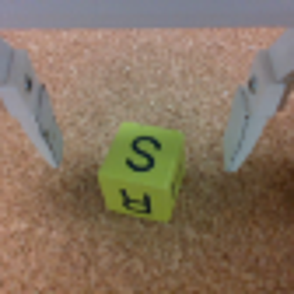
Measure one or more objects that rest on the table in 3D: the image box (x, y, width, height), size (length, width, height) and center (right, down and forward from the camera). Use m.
- yellow-green letter cube: [98, 122, 88, 98]; [0.035, 0.034, 0.035]; [0.000, 0.014, 0.188] m

